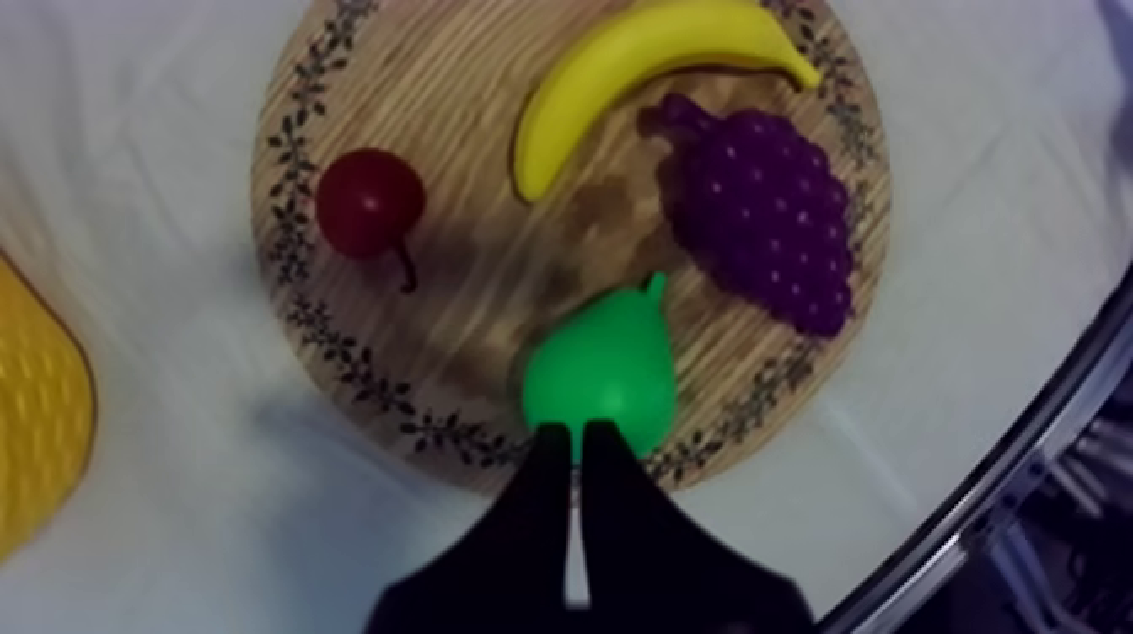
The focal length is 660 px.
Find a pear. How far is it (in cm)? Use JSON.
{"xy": [602, 375], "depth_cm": 28.3}
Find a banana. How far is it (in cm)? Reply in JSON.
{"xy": [649, 68], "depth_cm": 29.0}
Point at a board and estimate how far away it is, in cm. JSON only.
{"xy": [472, 253], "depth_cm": 32.9}
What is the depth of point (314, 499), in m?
0.35
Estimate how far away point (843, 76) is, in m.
0.32
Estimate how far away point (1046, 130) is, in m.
0.33
